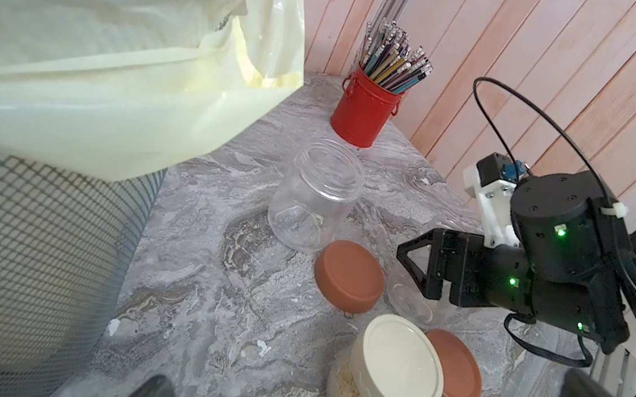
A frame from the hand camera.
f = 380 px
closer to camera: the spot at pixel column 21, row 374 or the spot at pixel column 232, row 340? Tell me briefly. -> It looks like the spot at pixel column 21, row 374 is nearer.
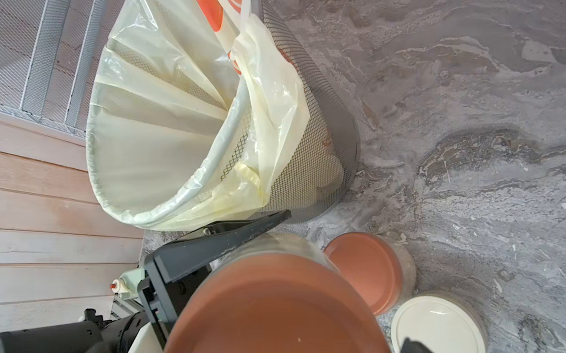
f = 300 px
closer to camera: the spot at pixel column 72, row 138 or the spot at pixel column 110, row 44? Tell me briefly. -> It looks like the spot at pixel column 110, row 44 is nearer.
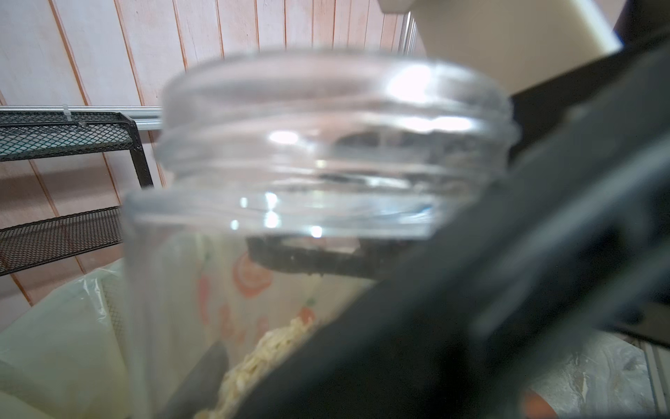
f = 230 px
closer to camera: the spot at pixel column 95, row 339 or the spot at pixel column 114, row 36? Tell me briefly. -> It looks like the spot at pixel column 95, row 339 is nearer.
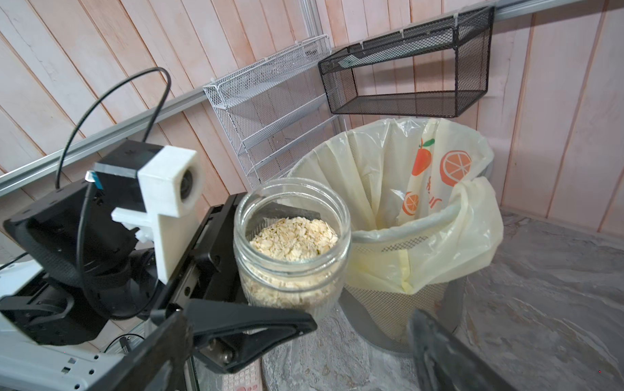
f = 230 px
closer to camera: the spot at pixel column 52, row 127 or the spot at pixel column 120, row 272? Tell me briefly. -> It looks like the spot at pixel column 120, row 272 is nearer.
